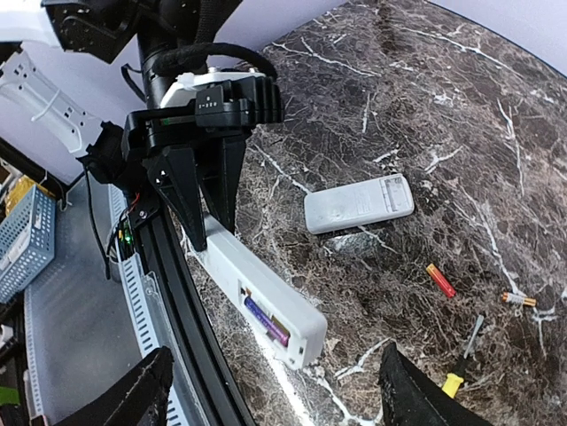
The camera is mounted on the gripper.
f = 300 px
**Question:** If the loose red battery at pixel x=440, y=280 got shoved away from the reddish-purple battery at pixel x=267, y=322, would it move to the right from the camera's view?
**Answer:** Yes.

**Question:** Starting your eye at the loose red battery at pixel x=440, y=280 in the image and moving it to the reddish-purple battery at pixel x=267, y=322, does your gaze move right or left?
**Answer:** Left.

